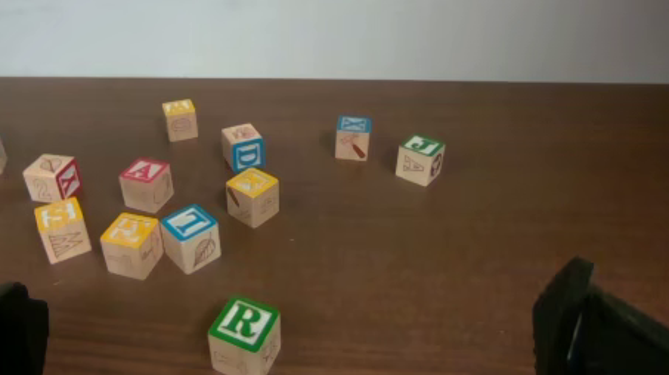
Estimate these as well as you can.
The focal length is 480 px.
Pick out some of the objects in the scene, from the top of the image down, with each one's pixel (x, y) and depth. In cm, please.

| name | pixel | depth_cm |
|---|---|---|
| wooden letter block | [180, 118] | 49.1 |
| wooden letter block | [353, 133] | 44.8 |
| wooden letter block | [242, 146] | 43.6 |
| wooden letter block | [420, 158] | 41.3 |
| wooden letter block | [50, 177] | 39.5 |
| wooden letter block | [146, 185] | 38.5 |
| wooden letter block | [253, 194] | 36.0 |
| wooden letter block | [62, 231] | 33.7 |
| wooden letter block | [191, 238] | 32.1 |
| wooden letter block | [132, 247] | 31.6 |

